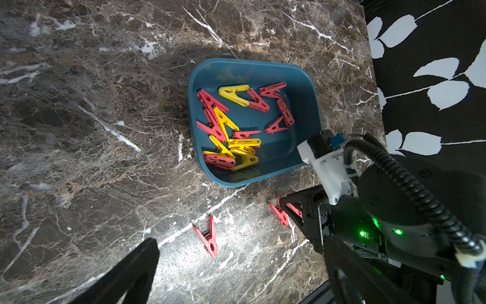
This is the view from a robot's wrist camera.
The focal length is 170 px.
You point straight at the yellow clothespin at x=226, y=92 after moving 21 mm left and 34 mm up.
Taken left-right from the claw, the red clothespin at x=208, y=240 is located 46 mm left.
The forward distance from the fingertips along the gripper's pointing direction to the red clothespin at x=208, y=240 is 108 mm.
Looking down the gripper's axis, the fingertips are behind the yellow clothespin at x=226, y=92 by 244 mm.
